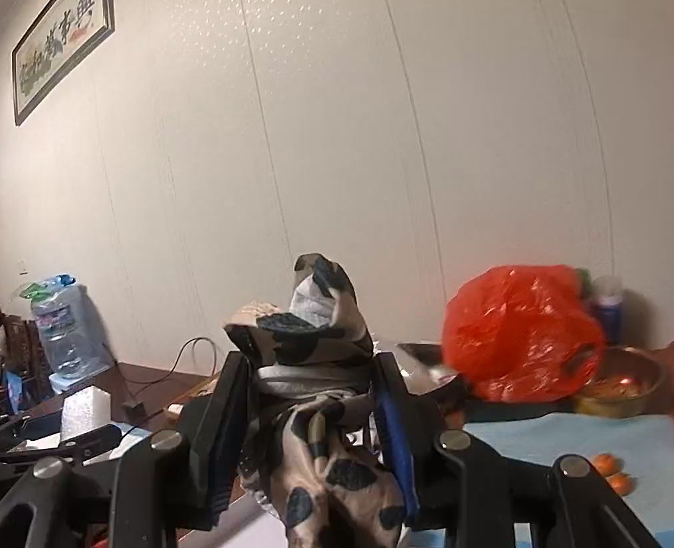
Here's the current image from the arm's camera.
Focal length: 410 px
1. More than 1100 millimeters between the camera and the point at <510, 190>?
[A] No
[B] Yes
A
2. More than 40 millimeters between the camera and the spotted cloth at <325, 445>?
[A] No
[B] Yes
B
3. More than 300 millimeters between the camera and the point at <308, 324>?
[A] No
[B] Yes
A
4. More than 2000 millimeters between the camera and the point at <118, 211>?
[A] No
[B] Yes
A
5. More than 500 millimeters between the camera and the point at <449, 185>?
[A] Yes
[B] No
A
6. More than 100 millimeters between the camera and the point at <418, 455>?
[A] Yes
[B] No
B
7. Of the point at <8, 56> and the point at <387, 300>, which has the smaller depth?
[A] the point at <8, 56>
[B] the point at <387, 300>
B
